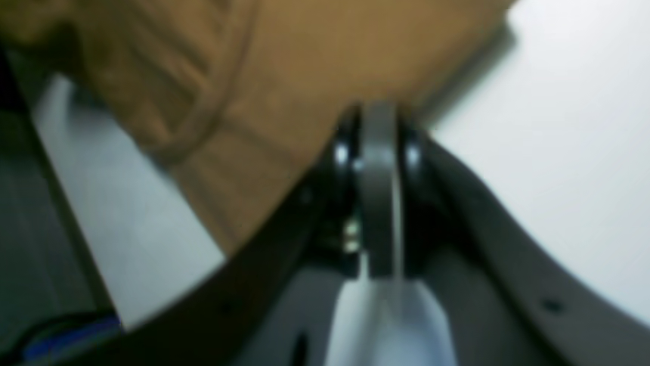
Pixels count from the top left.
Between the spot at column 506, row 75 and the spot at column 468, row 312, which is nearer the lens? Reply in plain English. The spot at column 468, row 312, I think.
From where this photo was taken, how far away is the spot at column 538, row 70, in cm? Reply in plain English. 14.3 centimetres, roughly.
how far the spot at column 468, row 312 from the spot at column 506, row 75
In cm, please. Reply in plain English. The distance is about 10.8 centimetres.
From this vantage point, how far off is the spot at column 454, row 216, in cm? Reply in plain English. Maybe 7.7 centimetres.
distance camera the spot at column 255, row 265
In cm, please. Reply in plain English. The depth is 6.9 centimetres.
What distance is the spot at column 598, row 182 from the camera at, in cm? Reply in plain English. I'd estimate 13.6 centimetres.
